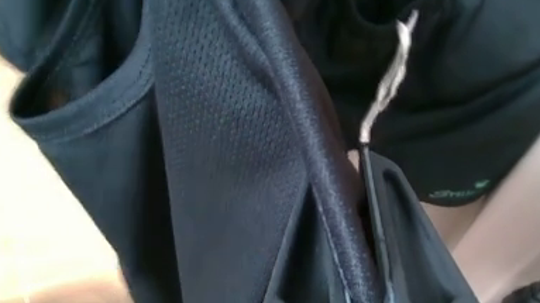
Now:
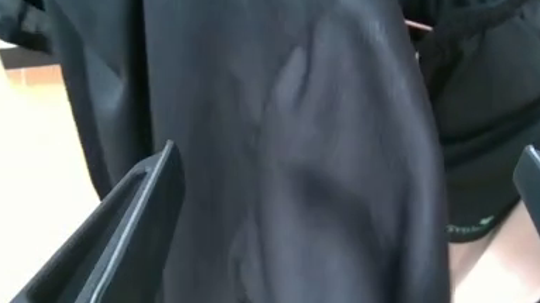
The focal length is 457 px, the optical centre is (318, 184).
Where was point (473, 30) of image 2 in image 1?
out of view
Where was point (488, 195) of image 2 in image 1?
[484, 159]
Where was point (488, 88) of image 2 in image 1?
[490, 46]
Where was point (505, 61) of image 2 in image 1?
[510, 16]
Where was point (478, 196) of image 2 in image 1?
[474, 161]
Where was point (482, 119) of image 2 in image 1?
[483, 80]
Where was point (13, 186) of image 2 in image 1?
out of view
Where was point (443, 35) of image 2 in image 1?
out of view
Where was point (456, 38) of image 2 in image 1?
out of view
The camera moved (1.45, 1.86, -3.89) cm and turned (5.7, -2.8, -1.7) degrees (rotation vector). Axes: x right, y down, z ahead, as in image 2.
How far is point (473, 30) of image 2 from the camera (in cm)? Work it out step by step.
Same point in image 1: out of view, so can't triangulate
Depth ≈ 49.6 cm
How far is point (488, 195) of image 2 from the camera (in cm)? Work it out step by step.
Same point in image 1: (484, 159)
Lens distortion: small
Without the rotation = (484, 159) rotated by (-5.7, 2.8, 1.7) degrees = (510, 210)
Disparity in x = 510 − 488 = 22 px
Pixels from centre = 510 − 318 = 192 px
Depth = (focal length × move right − pixels from centre × move ahead) ÷ disparity = (457 × 1.45 − 192 × (-3.89)) ÷ 22 = (662.65 − (-746.88)) ÷ 22 = 1409.53 ÷ 22 = 64.1 cm
